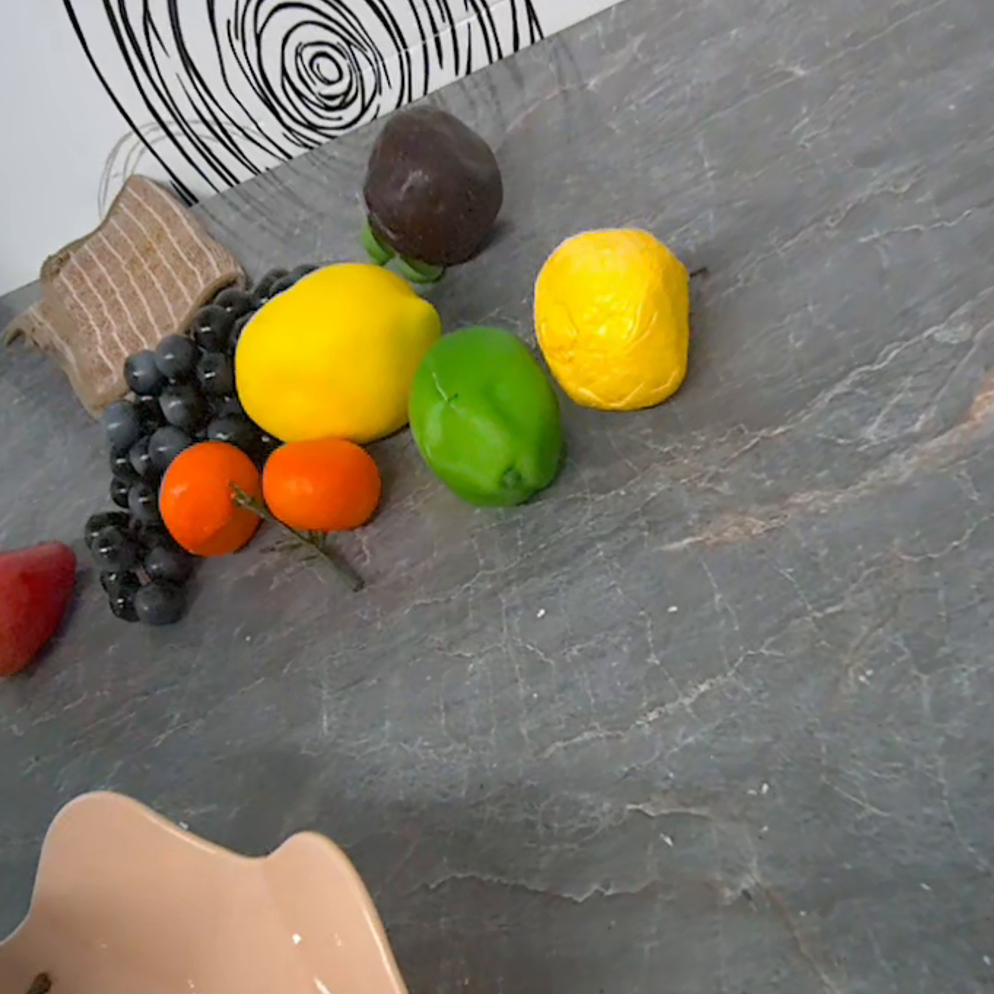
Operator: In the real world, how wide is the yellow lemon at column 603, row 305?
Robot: The yellow lemon at column 603, row 305: about 5.0 centimeters.
